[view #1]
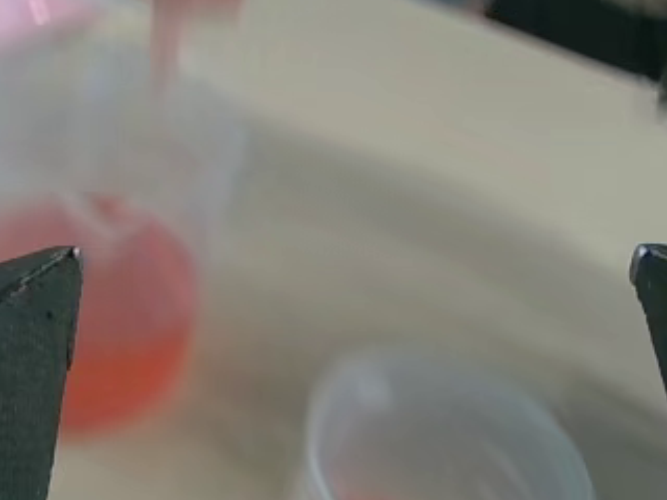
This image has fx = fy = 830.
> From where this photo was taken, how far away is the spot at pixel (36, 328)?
3.3 inches.
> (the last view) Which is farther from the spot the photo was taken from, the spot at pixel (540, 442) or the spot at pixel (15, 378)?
The spot at pixel (540, 442).
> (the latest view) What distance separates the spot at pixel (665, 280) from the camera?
3.7 inches.
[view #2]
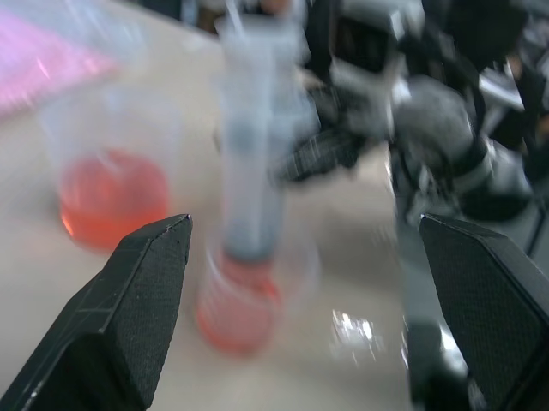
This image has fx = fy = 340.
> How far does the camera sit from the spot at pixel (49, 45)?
17.2 inches.
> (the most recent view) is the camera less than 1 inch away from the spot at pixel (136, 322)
No.
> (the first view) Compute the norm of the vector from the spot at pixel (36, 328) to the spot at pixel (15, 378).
0.3 inches.
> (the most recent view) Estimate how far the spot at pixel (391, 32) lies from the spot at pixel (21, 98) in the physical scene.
14.8 inches.
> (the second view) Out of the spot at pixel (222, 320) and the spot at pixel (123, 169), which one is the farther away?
The spot at pixel (123, 169).
